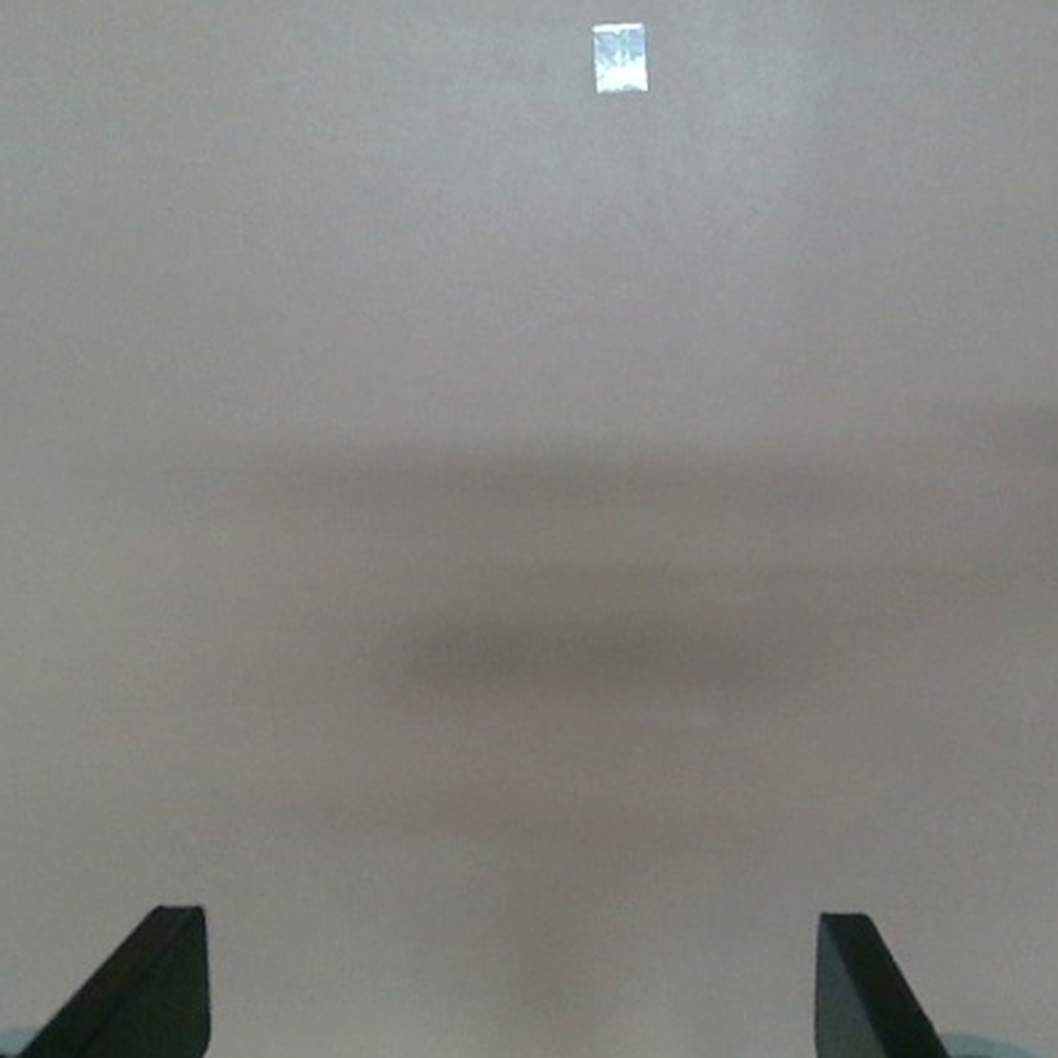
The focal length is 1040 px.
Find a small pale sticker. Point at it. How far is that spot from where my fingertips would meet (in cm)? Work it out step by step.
Where the fingertips would meet: at (516, 932), depth ≈ 16.4 cm
Small pale sticker: at (622, 70), depth ≈ 49.6 cm
Forward = object depth − fingertip depth = 49.6 − 16.4 = 33.2 cm
Right of the fingertips ≈ 3.0 cm
Down from the fingertips ≈ -28.9 cm
Total distance = √(forward² + right² + down²) = √(33.2² + 3.0² + (-28.9)²) = 44.1 cm
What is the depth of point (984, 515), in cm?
55.3
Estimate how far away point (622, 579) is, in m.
0.569
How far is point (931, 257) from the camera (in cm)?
51.6
